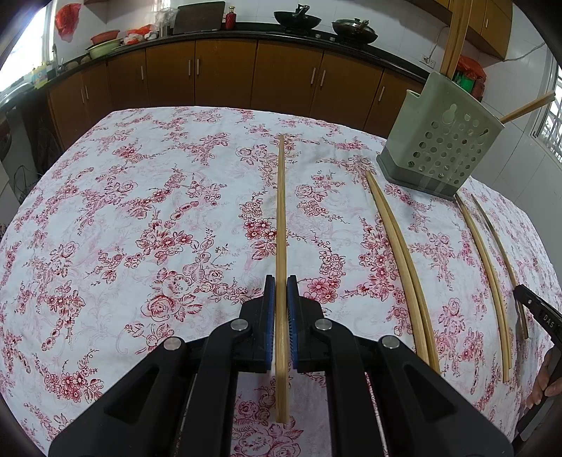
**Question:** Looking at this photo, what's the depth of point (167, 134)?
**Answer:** Roughly 22.9 cm

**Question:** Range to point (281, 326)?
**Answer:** Roughly 11.0 cm

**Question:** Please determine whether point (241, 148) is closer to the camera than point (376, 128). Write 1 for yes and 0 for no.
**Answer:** 1

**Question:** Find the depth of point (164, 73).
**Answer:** Roughly 99.3 cm

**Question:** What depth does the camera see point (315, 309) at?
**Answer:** Roughly 8.9 cm

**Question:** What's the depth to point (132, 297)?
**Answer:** Roughly 10.8 cm

